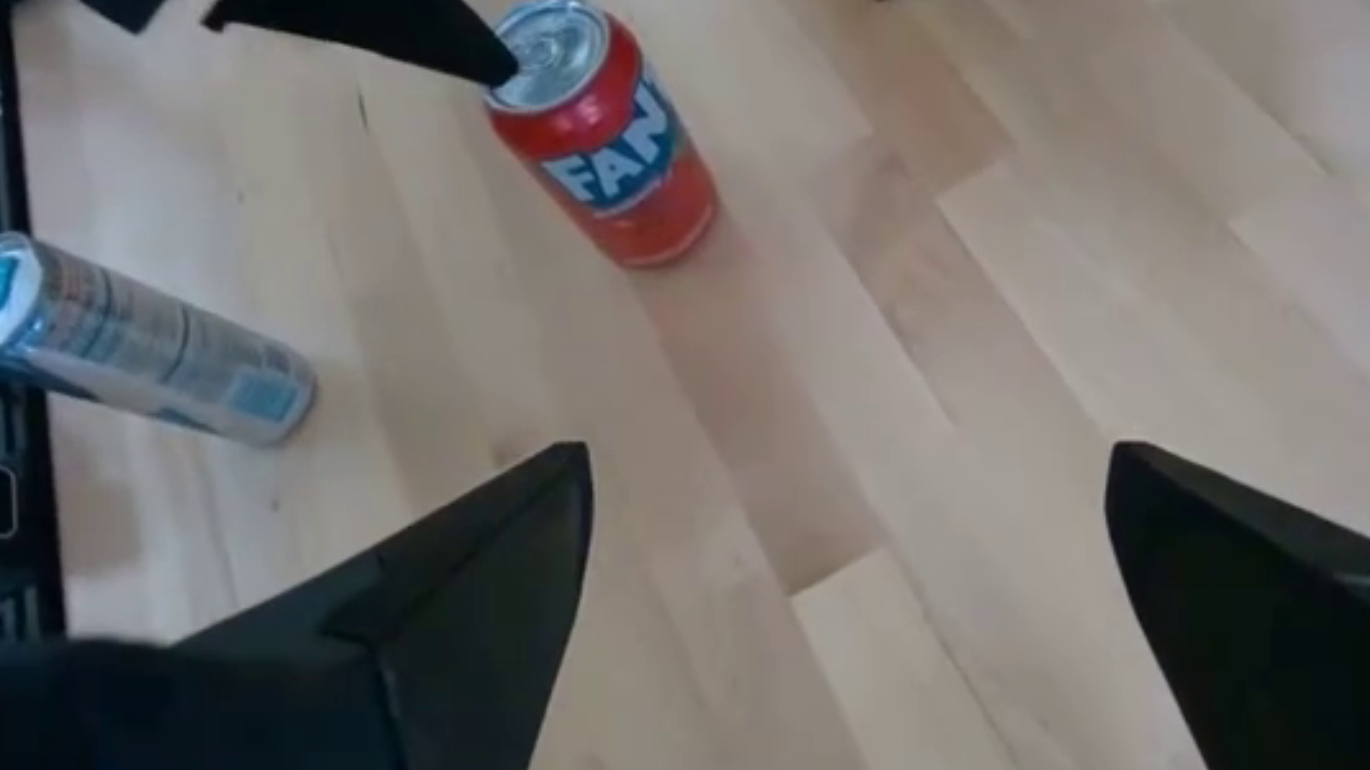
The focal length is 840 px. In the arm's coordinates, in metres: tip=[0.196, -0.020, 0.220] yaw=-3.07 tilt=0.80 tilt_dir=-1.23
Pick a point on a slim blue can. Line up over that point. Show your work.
Slim blue can: at (124, 340)
Where the gripper would land: (962, 633)
Gap right in the picture ≈ -0.310 m
Gap up in the picture ≈ 0.107 m
Picture right, in the arm's axes = (cos(yaw), sin(yaw)) = (cos(-3.07), sin(-3.07)) = (-0.997, -0.072)
Picture up, in the arm's axes = (-sin(yaw), cos(yaw)) = (0.072, -0.997)
Move = gap right · picture right + gap up · picture up = -0.310 · (-0.997, -0.072) + 0.107 · (0.072, -0.997) = (0.317, -0.084) m
Target = tip + move = (0.196, -0.020) + (0.317, -0.084) = (0.513, -0.104) m
Length of the move = √(0.317² + (-0.084)²) = 0.328 m
Lined up before the move (within 0.02 m)? 0.328 ≥ 0.02, so no
